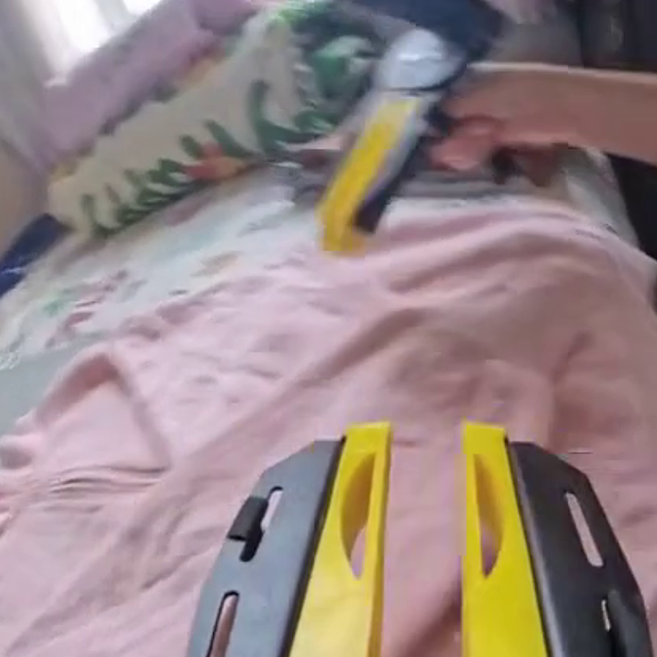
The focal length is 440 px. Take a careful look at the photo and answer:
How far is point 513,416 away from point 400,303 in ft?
0.561

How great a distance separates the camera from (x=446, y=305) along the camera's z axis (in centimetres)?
38.9

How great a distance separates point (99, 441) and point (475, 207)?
553mm

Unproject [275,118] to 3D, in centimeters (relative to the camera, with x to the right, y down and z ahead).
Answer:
(-14.7, -52.7, 107.9)

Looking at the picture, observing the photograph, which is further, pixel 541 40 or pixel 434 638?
pixel 541 40

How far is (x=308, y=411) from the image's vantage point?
14.32 inches

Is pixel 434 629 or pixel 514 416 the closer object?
pixel 434 629

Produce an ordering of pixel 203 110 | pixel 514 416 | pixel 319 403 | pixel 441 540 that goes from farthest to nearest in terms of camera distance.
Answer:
pixel 203 110 → pixel 319 403 → pixel 514 416 → pixel 441 540

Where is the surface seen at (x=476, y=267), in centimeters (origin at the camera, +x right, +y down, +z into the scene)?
(14.5, -6.4, 42.8)

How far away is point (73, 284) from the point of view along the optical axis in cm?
121.7

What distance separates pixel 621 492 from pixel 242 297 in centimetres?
48.8

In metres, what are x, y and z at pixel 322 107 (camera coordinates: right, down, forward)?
(-0.033, -0.573, 1.105)

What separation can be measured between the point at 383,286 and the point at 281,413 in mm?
172

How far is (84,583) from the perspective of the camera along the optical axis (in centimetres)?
35.8

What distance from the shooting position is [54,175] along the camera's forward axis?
5.149 ft

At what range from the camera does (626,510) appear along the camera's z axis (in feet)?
0.727

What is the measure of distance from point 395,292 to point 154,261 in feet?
2.318

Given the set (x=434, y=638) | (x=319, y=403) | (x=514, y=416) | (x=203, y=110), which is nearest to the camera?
(x=434, y=638)

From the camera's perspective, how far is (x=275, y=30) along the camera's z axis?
100.1cm

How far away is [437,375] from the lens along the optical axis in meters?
0.320

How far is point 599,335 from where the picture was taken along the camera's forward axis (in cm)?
31.8

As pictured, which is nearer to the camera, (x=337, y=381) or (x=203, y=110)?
(x=337, y=381)

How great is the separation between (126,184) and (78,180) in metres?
0.268
